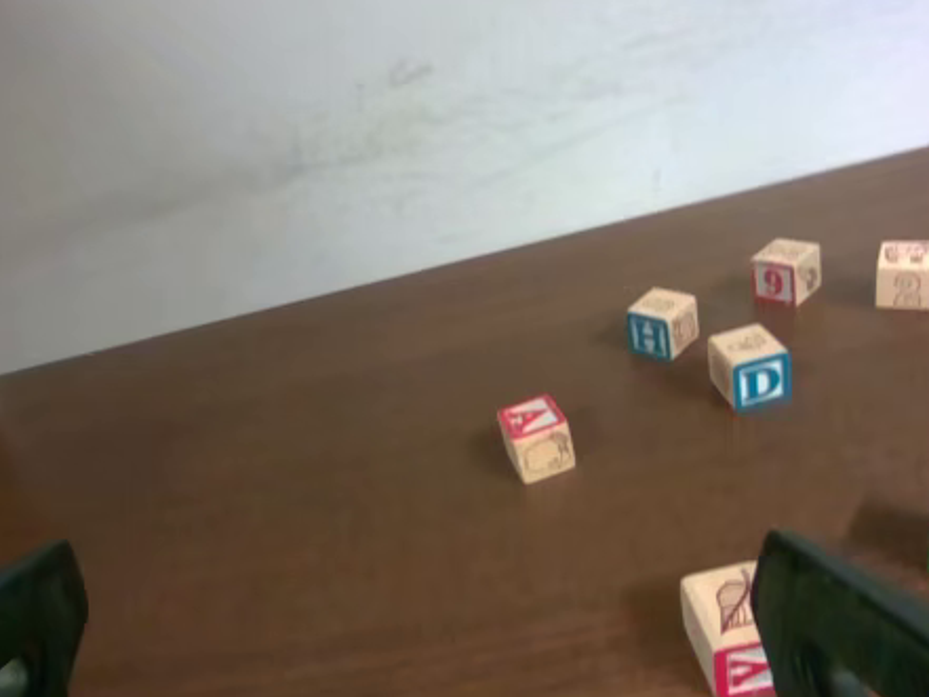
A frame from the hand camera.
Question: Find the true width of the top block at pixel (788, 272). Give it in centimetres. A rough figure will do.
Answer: 4 cm.

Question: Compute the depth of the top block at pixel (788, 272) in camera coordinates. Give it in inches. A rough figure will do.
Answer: 17 in.

